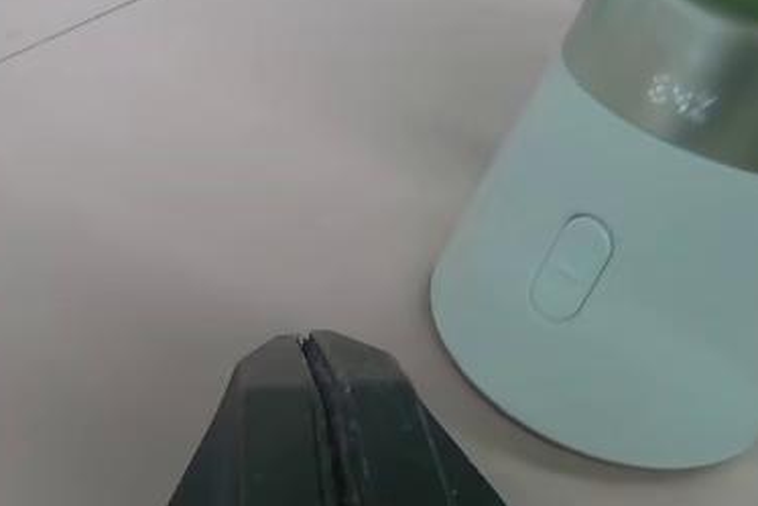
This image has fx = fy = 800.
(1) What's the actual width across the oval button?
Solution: 1.0 centimetres
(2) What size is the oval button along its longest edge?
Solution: 2.2 centimetres
